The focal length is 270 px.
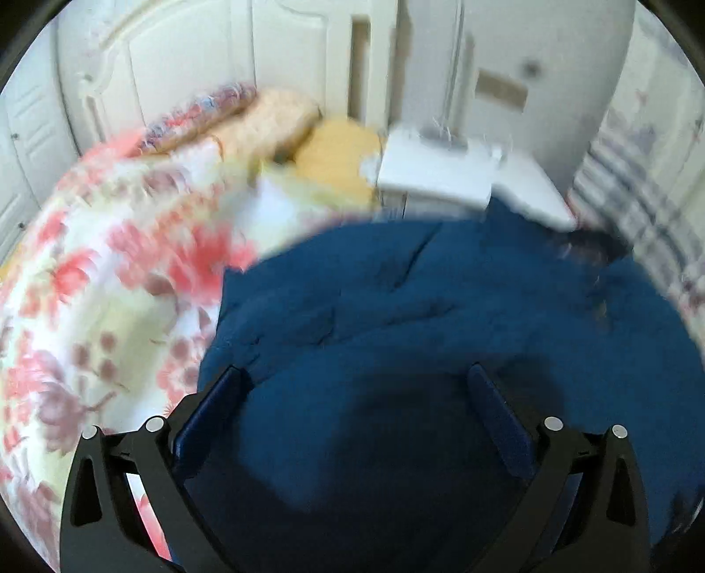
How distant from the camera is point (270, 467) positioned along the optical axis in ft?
0.275

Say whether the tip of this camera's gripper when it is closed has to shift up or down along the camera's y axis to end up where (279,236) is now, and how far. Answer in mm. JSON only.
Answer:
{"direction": "up", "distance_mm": 79}

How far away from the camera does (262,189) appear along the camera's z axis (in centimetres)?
23.8

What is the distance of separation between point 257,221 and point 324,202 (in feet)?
0.214

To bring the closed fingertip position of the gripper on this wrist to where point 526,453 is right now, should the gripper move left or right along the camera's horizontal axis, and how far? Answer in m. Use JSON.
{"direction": "right", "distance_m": 0.050}

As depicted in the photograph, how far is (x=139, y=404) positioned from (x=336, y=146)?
26.89 inches

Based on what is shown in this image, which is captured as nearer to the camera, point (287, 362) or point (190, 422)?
point (190, 422)

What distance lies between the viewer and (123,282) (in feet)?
0.466

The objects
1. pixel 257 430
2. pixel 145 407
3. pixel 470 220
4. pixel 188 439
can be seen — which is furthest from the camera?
pixel 470 220

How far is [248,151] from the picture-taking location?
50.2 cm

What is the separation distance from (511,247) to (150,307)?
0.870ft

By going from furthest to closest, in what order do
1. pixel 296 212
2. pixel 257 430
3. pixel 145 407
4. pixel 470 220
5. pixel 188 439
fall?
pixel 296 212, pixel 470 220, pixel 145 407, pixel 257 430, pixel 188 439

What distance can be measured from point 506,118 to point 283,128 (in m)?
0.706

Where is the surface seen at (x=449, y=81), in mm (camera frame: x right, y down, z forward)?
(290, -641, 612)

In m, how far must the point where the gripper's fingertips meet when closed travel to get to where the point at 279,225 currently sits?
0.141

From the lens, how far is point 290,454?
0.087 meters

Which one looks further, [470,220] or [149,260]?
[470,220]

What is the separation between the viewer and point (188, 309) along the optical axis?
0.164m

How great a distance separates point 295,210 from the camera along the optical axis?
232 mm

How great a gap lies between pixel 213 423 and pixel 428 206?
57.7 centimetres

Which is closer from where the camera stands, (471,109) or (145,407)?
(145,407)

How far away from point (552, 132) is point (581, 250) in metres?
0.819

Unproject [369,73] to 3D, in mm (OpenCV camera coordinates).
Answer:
(43, -642, 614)

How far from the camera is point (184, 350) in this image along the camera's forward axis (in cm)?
15.0

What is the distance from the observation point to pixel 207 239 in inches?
7.46

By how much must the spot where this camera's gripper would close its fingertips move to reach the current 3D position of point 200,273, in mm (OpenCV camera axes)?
(-114, -48, 47)

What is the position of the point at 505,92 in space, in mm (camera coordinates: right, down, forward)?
(479, -633, 590)
